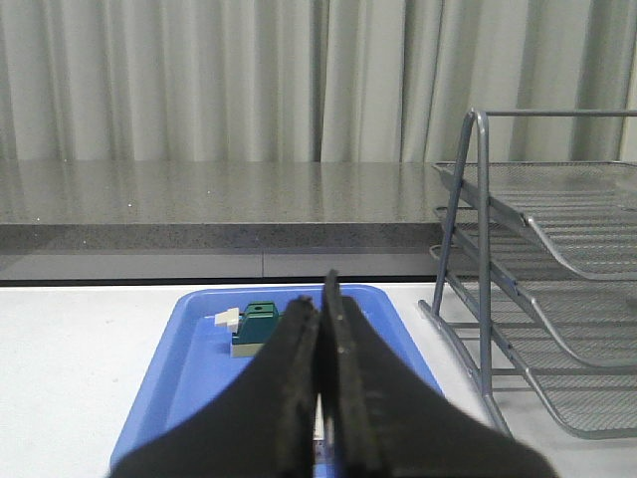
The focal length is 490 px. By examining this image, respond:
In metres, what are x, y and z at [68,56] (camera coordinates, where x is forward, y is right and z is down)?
(1.230, -0.627, -0.401)

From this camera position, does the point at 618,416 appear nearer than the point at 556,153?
Yes

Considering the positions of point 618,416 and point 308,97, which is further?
point 308,97

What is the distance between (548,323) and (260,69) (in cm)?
108.6

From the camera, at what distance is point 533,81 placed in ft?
4.496

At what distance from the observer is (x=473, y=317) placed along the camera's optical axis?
2.040 ft

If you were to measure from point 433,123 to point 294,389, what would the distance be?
1327 millimetres

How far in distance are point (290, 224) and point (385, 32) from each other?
75.8cm

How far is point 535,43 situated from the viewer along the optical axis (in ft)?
4.366

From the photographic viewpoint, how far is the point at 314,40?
1278mm

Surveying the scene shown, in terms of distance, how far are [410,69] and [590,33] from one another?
0.475m

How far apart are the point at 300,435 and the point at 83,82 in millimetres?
1388

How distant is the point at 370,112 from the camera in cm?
132.4

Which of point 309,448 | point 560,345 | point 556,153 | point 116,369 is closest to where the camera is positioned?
point 309,448

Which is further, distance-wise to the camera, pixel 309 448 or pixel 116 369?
pixel 116 369

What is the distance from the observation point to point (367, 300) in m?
0.640

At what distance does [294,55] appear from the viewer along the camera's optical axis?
1.292 m

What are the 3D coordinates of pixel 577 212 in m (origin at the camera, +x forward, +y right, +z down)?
(0.541, 0.284, -0.005)

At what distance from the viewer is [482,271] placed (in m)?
0.450

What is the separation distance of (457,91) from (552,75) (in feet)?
0.858

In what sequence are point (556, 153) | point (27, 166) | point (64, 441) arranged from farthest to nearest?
1. point (556, 153)
2. point (27, 166)
3. point (64, 441)

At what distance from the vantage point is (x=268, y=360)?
0.290 ft

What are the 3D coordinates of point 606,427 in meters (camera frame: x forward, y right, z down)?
(0.369, 0.216, 0.158)
